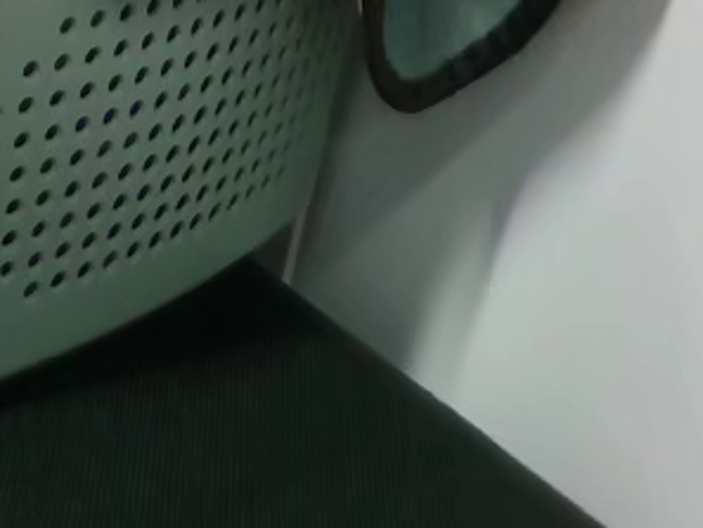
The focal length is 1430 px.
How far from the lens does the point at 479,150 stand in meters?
0.49

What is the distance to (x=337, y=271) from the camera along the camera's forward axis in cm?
56.2

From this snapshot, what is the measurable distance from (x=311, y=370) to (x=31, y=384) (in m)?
0.09

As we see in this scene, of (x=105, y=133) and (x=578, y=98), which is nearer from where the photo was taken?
(x=105, y=133)

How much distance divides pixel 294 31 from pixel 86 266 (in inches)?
3.93

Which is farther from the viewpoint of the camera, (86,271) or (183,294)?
(183,294)

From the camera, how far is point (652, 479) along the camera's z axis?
466 millimetres

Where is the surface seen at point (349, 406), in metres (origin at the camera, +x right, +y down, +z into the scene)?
(-0.001, 0.045, 0.450)

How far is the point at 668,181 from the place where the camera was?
0.44 meters

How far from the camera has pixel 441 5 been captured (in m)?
0.43

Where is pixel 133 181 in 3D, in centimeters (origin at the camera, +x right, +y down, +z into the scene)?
(-6.3, -2.4, 41.2)

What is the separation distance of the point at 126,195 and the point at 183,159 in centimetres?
2.5

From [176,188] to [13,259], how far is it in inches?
2.58

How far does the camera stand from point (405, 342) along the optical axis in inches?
21.27

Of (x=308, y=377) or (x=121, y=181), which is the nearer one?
(x=121, y=181)

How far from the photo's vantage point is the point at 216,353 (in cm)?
46.0

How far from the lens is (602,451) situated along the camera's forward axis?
47.9 centimetres

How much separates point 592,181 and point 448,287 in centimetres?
7.8

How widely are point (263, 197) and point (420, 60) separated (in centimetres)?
8.8

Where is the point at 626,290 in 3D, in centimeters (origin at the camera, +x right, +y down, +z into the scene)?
(8.5, 0.8, 45.8)

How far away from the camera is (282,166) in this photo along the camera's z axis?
0.49 meters
